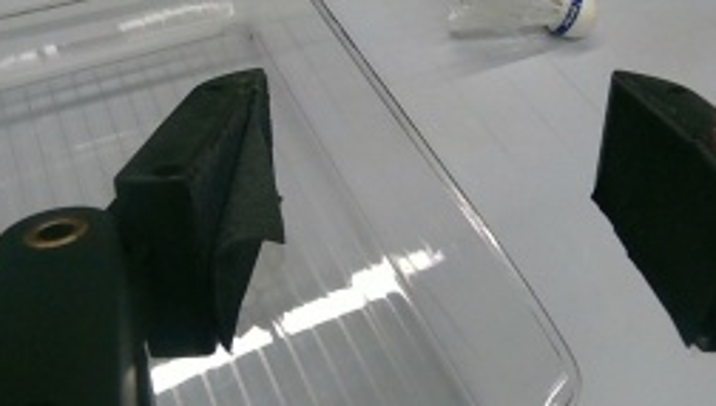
how much farther the surface at column 683, row 78 is than the surface at column 387, row 276 (centimetres): 7.6
sensor-to-surface at column 680, row 129 distance (centimetres): 8.4
how much farther the surface at column 268, row 336 is than the surface at column 169, row 347 (centimetres): 15.1
